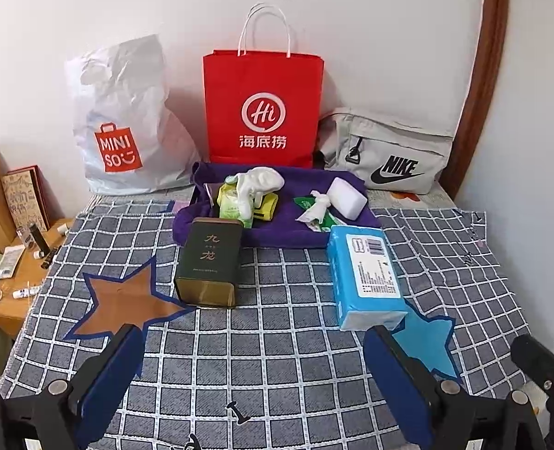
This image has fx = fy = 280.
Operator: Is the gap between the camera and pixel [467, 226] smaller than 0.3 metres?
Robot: no
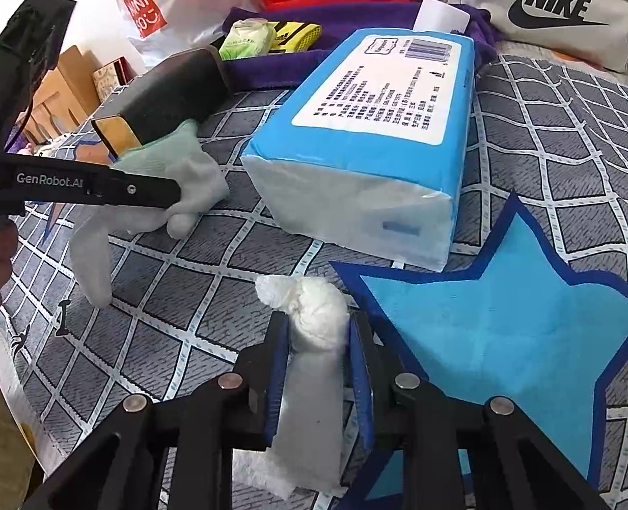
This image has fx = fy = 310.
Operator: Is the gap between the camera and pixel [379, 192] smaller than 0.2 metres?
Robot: yes
